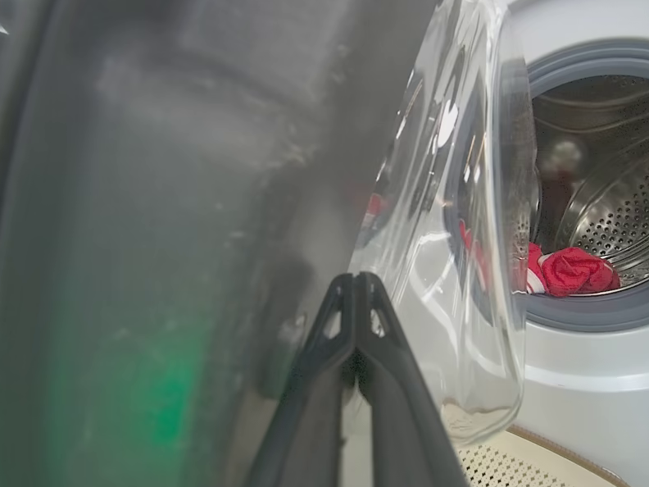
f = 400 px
quick q: the point at <598, 278> farther from cam than the point at <589, 148>?
no

Need depth of the point at <626, 475> from the camera. Measure in centimeters.
51.4 centimetres

What depth does the camera see the point at <579, 11> at (centimeters)?
37.5 centimetres

What distance separates the point at <633, 138> from the camera (centimeters)?
67.0 centimetres

distance the point at <633, 138> and the point at <579, 11>
Measure in centimeters.
42.4 centimetres

